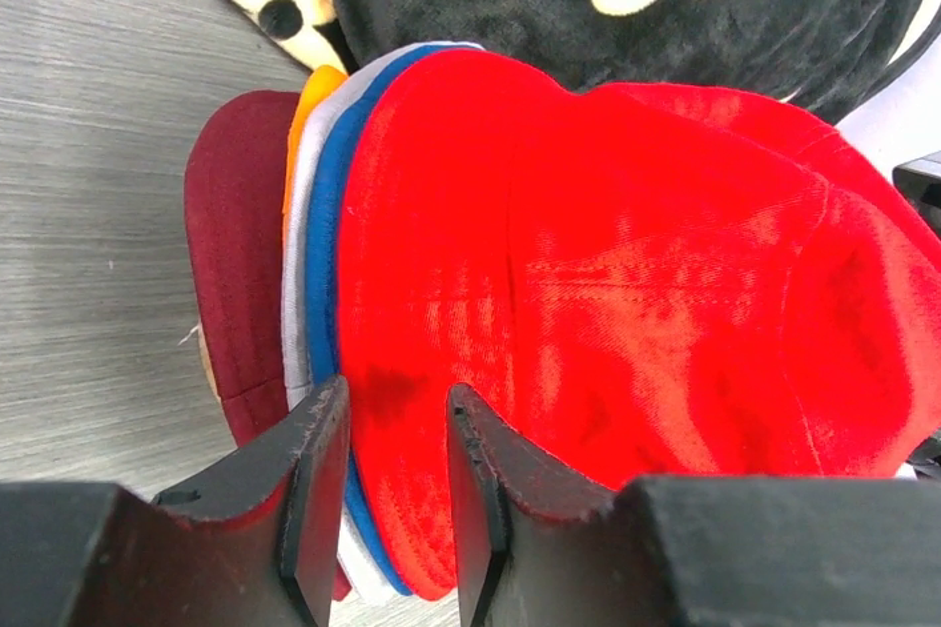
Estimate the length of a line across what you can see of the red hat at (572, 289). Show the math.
Physical span ≈ 17.2 cm
Edge pixels: (341, 351), (904, 201)
Span in pixels = √((904 - 341)² + (351 - 201)²) = 583 px
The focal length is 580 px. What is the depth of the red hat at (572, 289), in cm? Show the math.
Distance from the camera = focal length · physical span / span in pixels = 580 · 17.2 / 583 = 17.1 cm
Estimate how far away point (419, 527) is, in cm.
16.1
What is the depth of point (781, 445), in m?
0.16
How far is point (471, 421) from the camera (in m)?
0.11
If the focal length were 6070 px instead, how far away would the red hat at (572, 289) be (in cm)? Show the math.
Distance from the camera = focal length · physical span / span in pixels = 6070 · 17.2 / 583 = 179.1 cm
